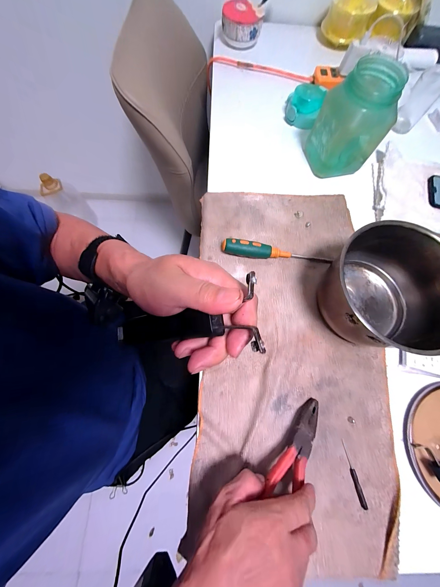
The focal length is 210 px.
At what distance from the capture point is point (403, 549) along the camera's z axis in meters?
0.275

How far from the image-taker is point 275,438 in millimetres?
307

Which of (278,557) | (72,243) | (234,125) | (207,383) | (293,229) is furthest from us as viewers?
(234,125)

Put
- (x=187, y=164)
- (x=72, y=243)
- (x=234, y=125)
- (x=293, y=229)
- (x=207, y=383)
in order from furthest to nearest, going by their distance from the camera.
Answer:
(x=234, y=125)
(x=187, y=164)
(x=293, y=229)
(x=207, y=383)
(x=72, y=243)

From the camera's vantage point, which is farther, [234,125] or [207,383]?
[234,125]

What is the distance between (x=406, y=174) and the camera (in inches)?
17.11

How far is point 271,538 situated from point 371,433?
0.212 m

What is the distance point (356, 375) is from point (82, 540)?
1.315 m

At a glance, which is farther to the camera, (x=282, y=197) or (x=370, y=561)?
(x=282, y=197)

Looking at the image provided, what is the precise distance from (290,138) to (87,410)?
0.687m

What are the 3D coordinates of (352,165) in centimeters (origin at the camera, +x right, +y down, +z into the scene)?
(27.1, -26.2, 43.8)

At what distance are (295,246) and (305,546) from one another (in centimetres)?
38.9

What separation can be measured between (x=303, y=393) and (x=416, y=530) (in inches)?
8.52

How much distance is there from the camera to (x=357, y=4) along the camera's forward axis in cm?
51.8

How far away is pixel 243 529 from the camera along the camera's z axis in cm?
20.6

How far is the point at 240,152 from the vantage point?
615 mm

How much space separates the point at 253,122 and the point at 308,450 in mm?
698

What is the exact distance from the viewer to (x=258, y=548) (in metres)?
0.198

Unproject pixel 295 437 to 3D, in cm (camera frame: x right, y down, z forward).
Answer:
(10.2, 19.5, 28.9)

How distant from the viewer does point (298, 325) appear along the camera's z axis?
0.361m

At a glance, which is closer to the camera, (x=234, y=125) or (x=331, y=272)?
(x=331, y=272)

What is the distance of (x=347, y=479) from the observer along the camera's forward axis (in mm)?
300

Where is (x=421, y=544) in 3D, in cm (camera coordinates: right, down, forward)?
(26.4, 32.9, 28.1)
